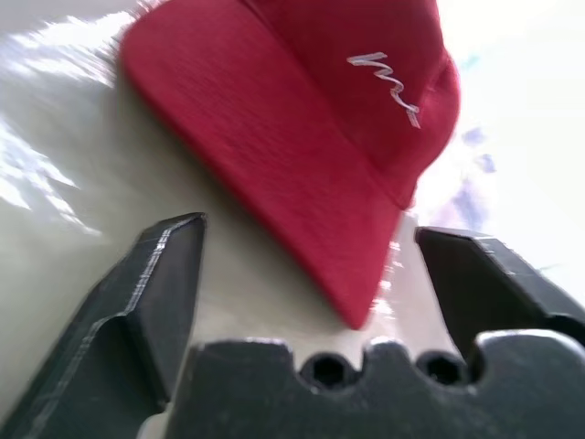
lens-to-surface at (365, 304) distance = 136 millimeters
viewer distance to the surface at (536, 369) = 50 millimeters
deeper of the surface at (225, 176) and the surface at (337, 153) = the surface at (337, 153)
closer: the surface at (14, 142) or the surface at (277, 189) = the surface at (14, 142)
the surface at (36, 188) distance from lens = 84 millimeters
